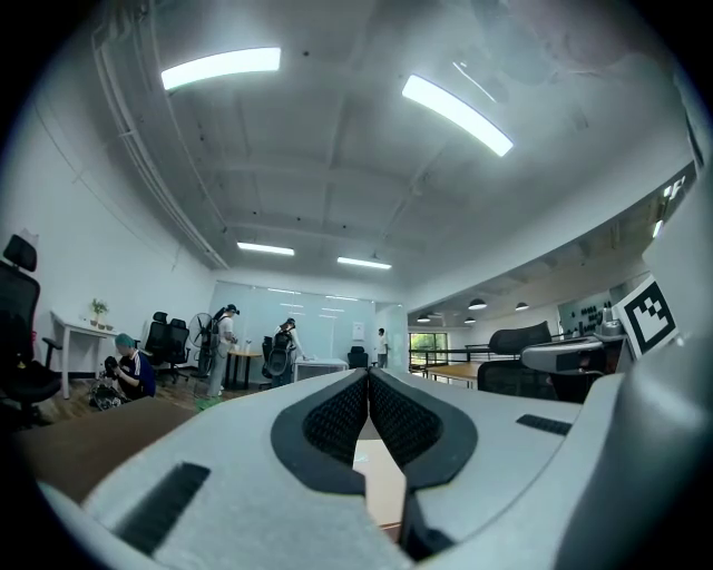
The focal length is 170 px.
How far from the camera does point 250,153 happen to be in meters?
2.023

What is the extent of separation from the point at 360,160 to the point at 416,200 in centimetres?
133.8

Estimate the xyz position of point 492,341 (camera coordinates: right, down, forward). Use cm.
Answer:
(74.8, 32.3, 79.7)

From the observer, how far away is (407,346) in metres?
4.401

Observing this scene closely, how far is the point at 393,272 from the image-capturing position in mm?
5121

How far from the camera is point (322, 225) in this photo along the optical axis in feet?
12.231

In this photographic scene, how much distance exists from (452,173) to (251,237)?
15.768 feet

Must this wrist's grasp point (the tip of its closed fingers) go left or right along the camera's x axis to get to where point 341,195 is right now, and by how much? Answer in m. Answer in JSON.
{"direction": "left", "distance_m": 0.409}

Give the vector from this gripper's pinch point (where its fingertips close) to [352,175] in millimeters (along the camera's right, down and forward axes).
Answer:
(-173, -1928, 2458)

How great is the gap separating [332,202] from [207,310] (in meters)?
4.103

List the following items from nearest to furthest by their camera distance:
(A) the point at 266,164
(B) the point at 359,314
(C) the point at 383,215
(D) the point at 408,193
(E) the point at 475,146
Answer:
(E) the point at 475,146, (A) the point at 266,164, (D) the point at 408,193, (C) the point at 383,215, (B) the point at 359,314

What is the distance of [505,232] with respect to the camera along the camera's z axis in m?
2.221

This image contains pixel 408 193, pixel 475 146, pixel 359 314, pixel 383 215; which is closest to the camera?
pixel 475 146

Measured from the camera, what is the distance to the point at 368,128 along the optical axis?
183.4cm

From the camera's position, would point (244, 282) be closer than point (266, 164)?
No

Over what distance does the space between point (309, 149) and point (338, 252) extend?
274.1 centimetres

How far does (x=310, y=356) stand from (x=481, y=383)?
137.84 inches

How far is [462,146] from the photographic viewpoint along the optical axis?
6.177ft

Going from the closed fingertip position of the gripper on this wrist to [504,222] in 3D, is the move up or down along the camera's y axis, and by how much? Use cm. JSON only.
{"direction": "up", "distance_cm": 112.0}

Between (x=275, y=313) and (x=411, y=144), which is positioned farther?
(x=275, y=313)

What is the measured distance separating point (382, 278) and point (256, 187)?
12.718 feet

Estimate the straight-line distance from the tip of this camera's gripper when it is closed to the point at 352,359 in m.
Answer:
3.964

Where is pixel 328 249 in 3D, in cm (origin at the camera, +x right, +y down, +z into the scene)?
(-93.4, -96.3, 448.9)

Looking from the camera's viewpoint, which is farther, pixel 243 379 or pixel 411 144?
pixel 243 379

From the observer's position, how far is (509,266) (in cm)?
210.5

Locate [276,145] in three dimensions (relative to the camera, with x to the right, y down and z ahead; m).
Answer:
(-1.321, -2.168, 1.991)

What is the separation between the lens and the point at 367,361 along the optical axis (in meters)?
3.780
